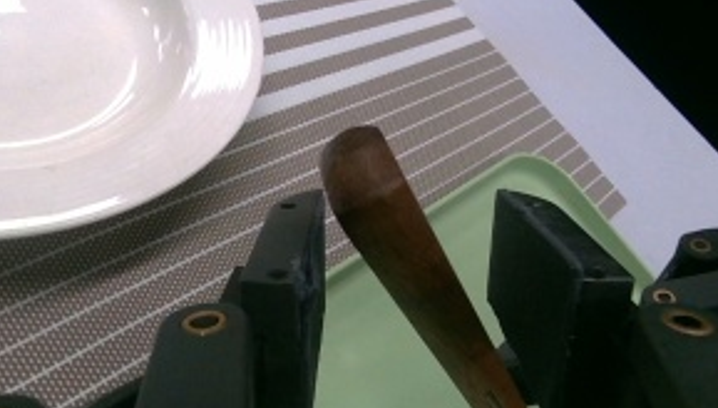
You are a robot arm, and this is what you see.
Need depth of the brown wooden handle at (393, 235) from the camera.
[A] 40.2 centimetres
[B] 8.8 centimetres
[C] 4.1 centimetres
[D] 18.8 centimetres
Answer:
[B]
What distance is point (187, 128) from the camera at?
[A] 36.3 centimetres
[B] 7.3 centimetres
[C] 21.2 centimetres
[D] 12.4 centimetres
Answer:
[C]
nearer the camera? point (180, 51) or point (495, 371)
[A] point (495, 371)
[B] point (180, 51)
Answer:
[A]
Is point (306, 170) or is point (8, 279) the farther one from the camera?
[A] point (306, 170)
[B] point (8, 279)
Answer:
[A]
